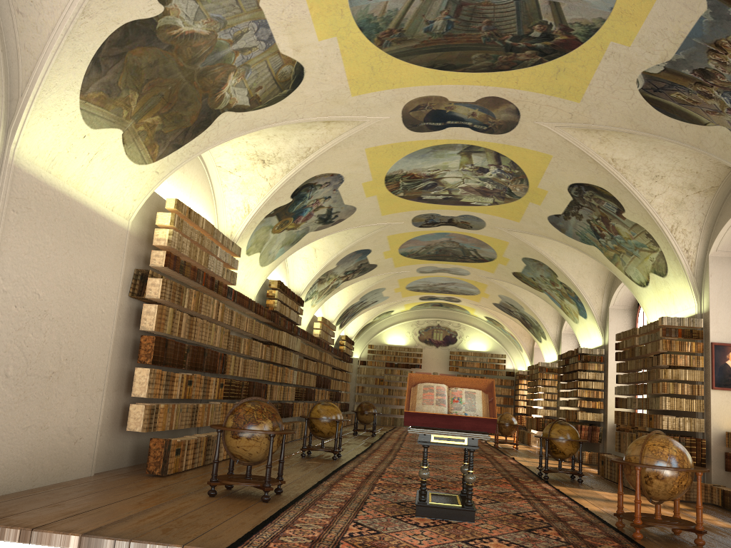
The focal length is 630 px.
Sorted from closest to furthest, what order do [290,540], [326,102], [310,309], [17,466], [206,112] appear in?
[290,540] < [17,466] < [206,112] < [326,102] < [310,309]

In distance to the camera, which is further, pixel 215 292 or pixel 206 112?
pixel 215 292

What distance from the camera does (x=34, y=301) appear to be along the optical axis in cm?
832

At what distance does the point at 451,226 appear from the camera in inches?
844

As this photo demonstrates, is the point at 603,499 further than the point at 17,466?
Yes

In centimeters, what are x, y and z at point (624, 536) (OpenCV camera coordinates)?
(343, 331, 838)

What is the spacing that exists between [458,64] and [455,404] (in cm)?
610

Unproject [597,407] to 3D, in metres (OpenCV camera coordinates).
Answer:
(7.72, 4.01, 21.09)

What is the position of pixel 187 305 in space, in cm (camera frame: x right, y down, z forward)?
(-339, 36, 1204)

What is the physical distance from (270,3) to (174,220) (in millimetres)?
4166

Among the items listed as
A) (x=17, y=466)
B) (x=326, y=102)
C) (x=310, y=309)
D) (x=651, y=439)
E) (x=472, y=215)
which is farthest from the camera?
(x=310, y=309)

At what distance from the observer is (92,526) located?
6.64m

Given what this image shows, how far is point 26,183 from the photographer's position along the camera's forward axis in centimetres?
801

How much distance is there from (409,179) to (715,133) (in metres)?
8.07

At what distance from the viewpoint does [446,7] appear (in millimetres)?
9612

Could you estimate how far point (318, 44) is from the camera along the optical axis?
10.2m

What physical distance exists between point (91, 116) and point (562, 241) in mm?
14239

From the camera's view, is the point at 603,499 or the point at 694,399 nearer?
the point at 603,499

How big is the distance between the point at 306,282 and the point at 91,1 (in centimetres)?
1583

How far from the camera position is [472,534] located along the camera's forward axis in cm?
772

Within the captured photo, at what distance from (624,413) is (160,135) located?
12859 millimetres

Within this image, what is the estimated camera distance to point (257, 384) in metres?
17.1

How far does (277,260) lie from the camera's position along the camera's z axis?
61.0 feet
